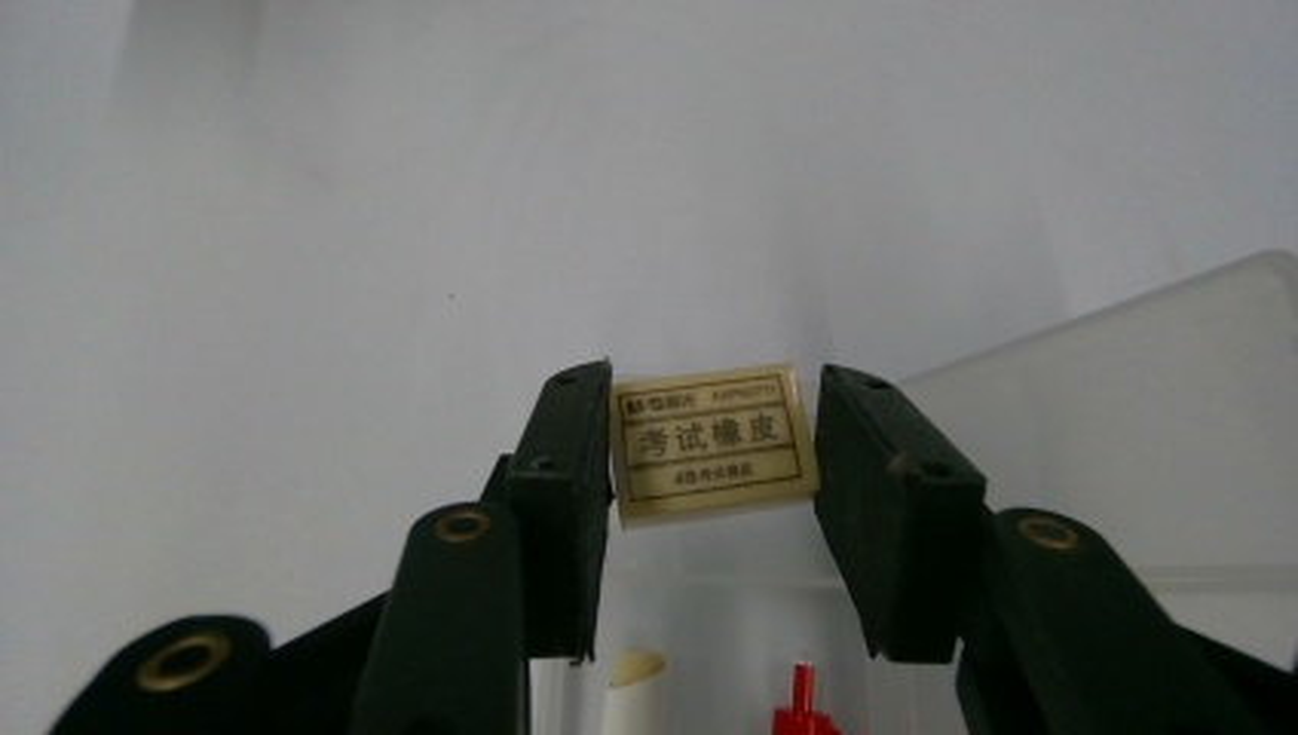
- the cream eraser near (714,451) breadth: 1.8 cm
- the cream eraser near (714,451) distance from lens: 8.8 cm
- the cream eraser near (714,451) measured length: 2.6 cm
